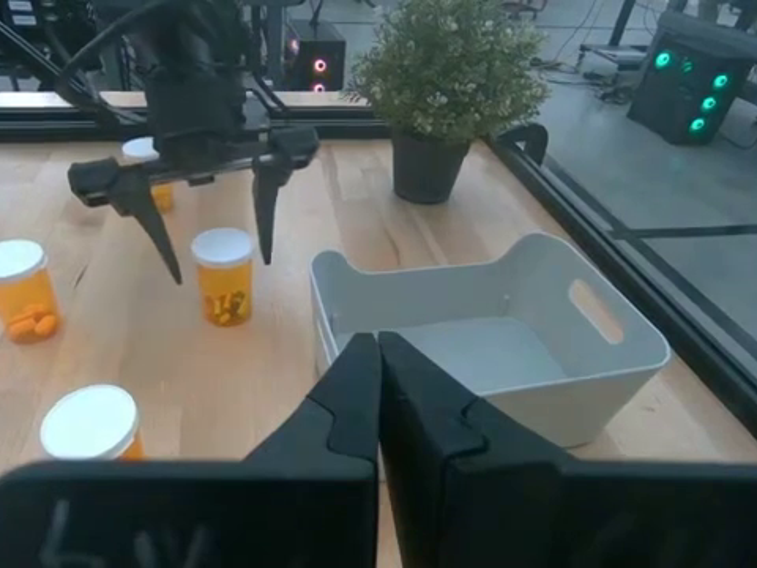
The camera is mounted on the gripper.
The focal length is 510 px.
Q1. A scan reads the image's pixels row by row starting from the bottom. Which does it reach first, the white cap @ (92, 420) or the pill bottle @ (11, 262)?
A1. the white cap

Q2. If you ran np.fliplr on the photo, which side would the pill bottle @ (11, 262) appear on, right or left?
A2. right

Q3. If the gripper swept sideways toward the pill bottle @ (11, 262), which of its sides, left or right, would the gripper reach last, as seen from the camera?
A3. left

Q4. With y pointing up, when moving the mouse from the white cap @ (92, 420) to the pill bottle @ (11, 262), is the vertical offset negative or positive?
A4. positive

